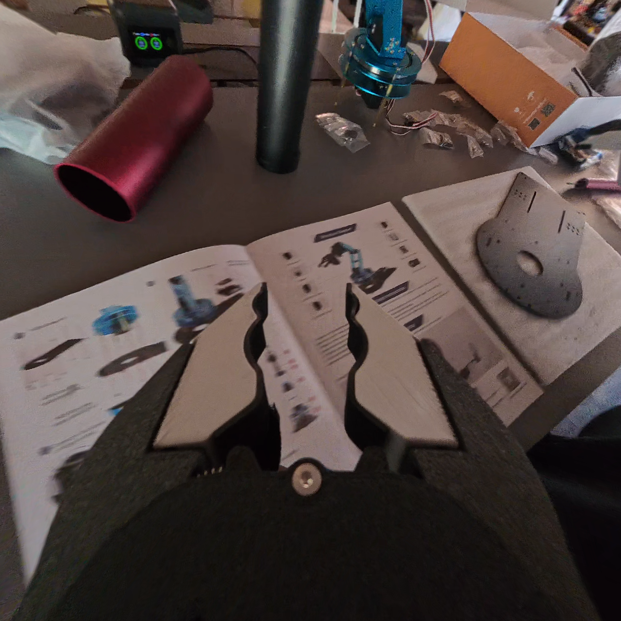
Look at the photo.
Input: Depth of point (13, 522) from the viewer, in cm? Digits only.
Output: 15.7
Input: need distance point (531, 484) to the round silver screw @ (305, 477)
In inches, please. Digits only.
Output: 1.9
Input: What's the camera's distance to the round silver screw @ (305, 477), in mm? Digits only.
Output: 53
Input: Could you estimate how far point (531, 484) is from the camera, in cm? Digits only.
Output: 5.5
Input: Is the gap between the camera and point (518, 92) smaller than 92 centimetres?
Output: yes
